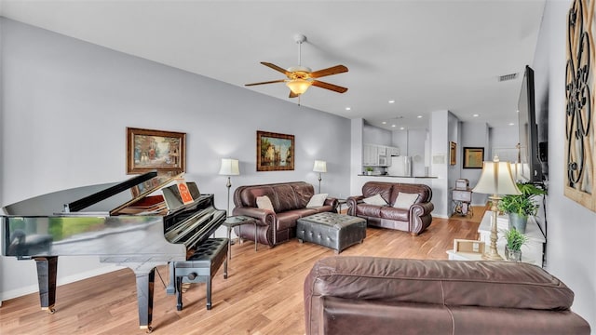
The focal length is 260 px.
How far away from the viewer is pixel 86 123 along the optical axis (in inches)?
116

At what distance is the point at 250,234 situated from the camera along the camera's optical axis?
13.8ft

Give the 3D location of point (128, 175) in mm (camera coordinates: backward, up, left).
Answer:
(-3277, -99, 2106)

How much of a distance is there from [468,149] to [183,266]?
8.77m

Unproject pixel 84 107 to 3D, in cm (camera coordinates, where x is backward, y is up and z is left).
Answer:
(-292, 67, 238)

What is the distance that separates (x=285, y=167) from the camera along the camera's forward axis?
5527 millimetres

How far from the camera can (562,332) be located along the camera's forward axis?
0.79 metres

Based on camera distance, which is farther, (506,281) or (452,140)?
(452,140)

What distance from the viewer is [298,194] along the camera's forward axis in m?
5.23

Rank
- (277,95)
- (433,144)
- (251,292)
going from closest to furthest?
(251,292) < (277,95) < (433,144)

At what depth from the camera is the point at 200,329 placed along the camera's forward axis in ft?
6.75

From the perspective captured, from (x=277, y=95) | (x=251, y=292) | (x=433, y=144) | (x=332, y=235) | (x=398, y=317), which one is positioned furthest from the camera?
(x=433, y=144)

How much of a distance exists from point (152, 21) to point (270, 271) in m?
2.91

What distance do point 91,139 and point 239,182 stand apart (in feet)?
7.23

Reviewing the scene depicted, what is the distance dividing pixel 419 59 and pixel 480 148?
252 inches

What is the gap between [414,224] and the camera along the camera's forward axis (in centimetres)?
475

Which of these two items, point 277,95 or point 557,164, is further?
point 277,95

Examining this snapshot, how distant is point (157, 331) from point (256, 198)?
2.54 m

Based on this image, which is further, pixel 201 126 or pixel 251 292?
pixel 201 126

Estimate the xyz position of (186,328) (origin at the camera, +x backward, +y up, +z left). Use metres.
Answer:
(-2.08, -1.27, 0.88)

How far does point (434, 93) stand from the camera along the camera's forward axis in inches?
186

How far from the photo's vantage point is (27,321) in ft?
7.15

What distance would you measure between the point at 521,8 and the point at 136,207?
381 cm
